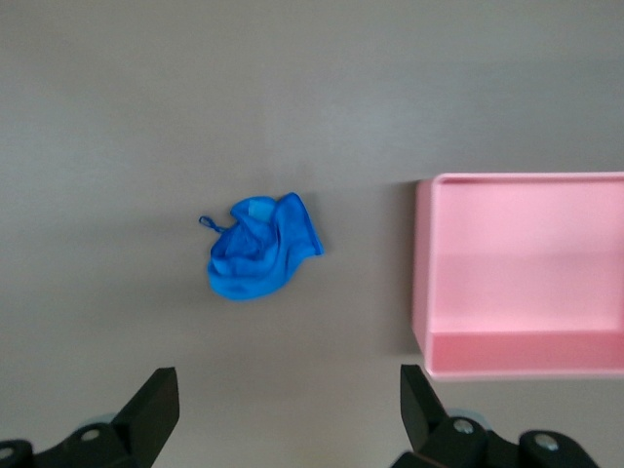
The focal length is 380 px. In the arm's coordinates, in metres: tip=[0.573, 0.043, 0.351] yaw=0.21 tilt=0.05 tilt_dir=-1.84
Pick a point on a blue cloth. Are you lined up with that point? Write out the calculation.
Blue cloth: pixel (256, 253)
Going straight down, the gripper lands at: (309, 239)
Offset right in the image ≈ -0.069 m
Offset up in the image ≈ -0.017 m
Image right, in the arm's axes = (cos(yaw), sin(yaw)) = (cos(0.21), sin(0.21)) = (0.978, 0.208)
Image up, in the arm's axes = (-sin(yaw), cos(yaw)) = (-0.208, 0.978)
Move = offset right × image right + offset up × image up = -0.069 × (0.978, 0.208) + (-0.017) × (-0.208, 0.978) = (-0.064, -0.031) m
New position = tip + move = (0.573, 0.043) + (-0.064, -0.031) = (0.509, 0.012) m
Length of the move = √((-0.064)² + (-0.031)²) = 0.071 m
Lined up (within 0.02 m)? 0.071 ≥ 0.02, so no
